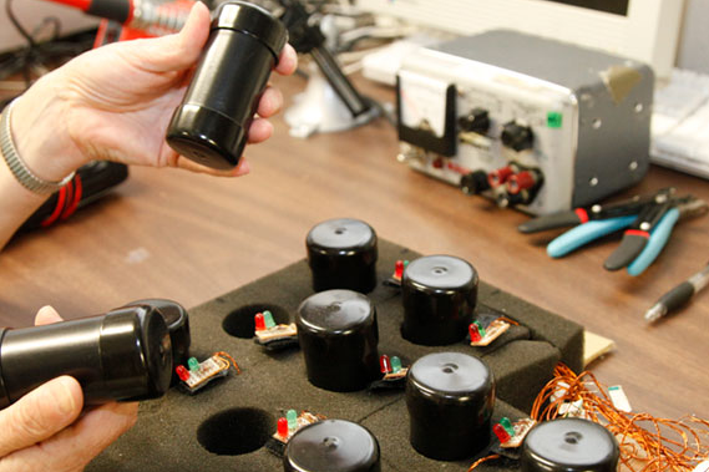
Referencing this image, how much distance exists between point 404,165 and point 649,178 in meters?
0.32

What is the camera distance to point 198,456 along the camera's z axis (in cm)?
66

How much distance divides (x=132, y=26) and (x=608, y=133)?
71 centimetres

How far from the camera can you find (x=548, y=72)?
1.05m

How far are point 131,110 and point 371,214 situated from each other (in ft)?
1.04

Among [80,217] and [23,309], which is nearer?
[23,309]

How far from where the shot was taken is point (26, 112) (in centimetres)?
91

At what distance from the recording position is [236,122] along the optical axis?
741 mm

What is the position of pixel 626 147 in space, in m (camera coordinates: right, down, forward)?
(0.32, -0.10, 1.08)

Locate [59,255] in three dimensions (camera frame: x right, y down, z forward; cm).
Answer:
(-34, 2, 106)

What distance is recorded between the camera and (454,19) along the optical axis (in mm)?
1372

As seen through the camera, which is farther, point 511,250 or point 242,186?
point 242,186

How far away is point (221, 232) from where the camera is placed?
1090 mm

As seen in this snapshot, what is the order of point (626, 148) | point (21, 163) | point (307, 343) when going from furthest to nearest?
1. point (626, 148)
2. point (21, 163)
3. point (307, 343)

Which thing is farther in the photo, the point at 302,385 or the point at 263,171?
the point at 263,171

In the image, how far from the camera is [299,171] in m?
1.24

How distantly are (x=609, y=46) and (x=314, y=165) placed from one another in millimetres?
411

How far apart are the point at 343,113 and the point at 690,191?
1.66 feet

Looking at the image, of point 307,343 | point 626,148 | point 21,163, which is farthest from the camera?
point 626,148

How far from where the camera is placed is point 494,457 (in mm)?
634

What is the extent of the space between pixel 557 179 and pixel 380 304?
0.32 meters

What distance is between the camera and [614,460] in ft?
1.82

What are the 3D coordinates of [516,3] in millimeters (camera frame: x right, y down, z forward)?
(222, -318, 1278)
